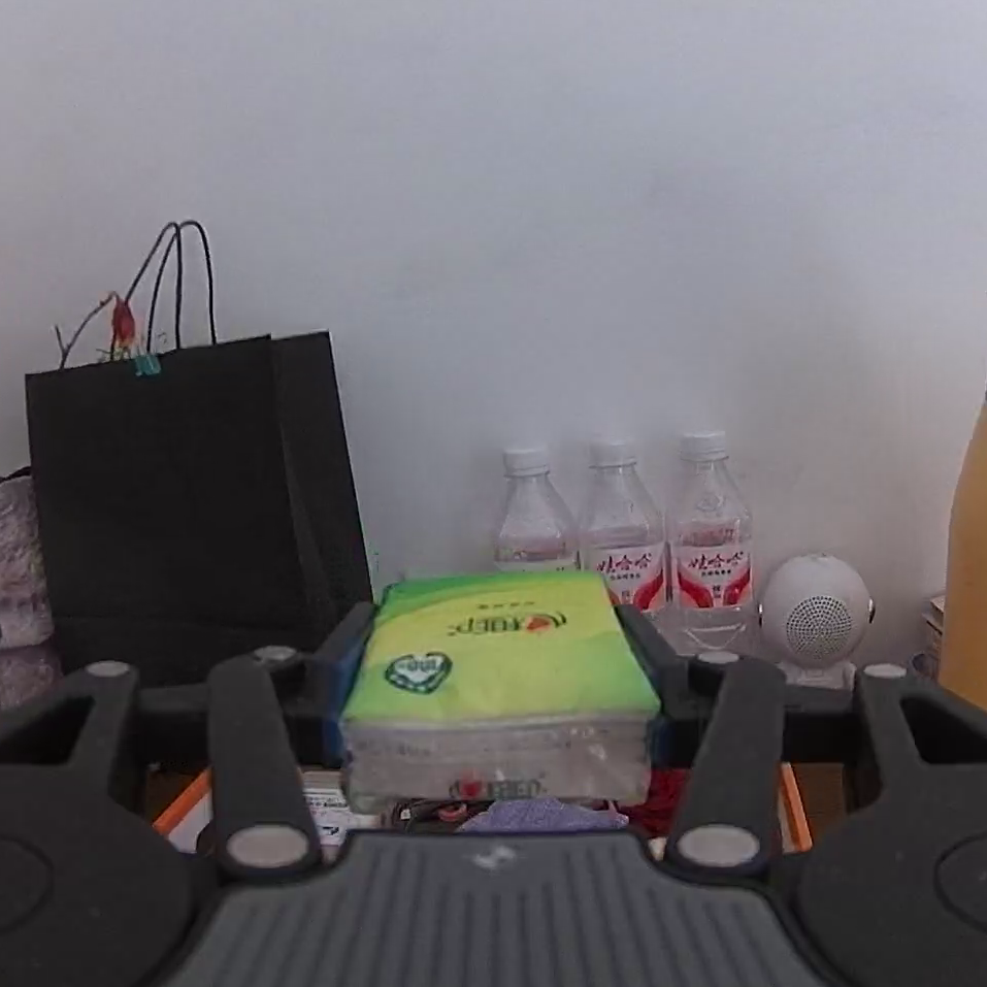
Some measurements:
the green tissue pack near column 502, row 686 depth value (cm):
11
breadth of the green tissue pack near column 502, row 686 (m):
0.04
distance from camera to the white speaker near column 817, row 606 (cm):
49
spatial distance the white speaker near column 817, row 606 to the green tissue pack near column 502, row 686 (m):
0.45
